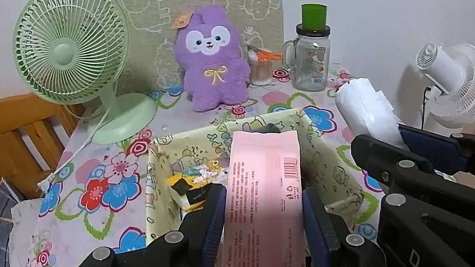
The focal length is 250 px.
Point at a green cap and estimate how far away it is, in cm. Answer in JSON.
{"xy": [313, 13], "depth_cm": 44.3}
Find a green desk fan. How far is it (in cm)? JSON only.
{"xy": [70, 33], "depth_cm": 26.0}
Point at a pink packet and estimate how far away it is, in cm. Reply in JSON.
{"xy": [262, 259], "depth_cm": 10.1}
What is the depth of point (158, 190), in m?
0.234
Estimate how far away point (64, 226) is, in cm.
27.2
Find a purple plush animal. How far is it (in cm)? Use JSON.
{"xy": [206, 49], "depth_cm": 46.2}
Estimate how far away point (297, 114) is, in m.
0.313
